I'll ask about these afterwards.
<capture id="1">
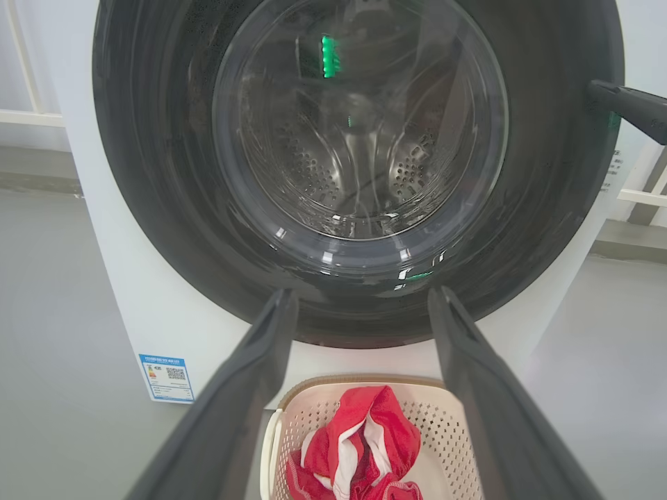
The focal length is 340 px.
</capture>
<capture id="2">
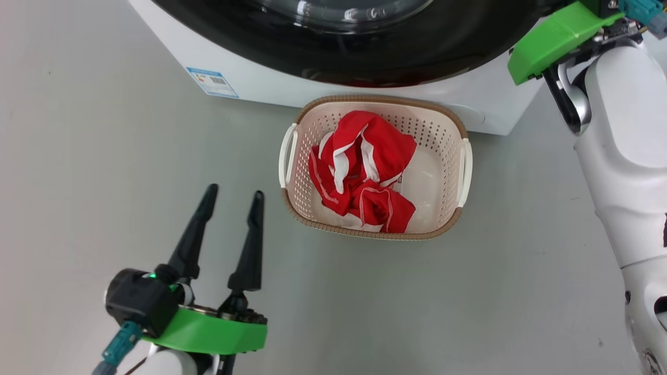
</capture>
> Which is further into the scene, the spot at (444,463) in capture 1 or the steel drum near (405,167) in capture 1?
the spot at (444,463) in capture 1
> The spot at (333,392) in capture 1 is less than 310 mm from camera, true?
no
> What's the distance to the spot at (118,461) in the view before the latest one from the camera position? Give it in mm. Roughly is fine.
515 mm
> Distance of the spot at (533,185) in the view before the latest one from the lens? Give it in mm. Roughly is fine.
314 mm
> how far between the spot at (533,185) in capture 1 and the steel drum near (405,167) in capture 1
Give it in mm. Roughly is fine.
132 mm
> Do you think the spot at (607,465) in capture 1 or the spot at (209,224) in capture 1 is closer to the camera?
the spot at (209,224) in capture 1
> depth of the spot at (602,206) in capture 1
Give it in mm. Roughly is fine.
350 mm
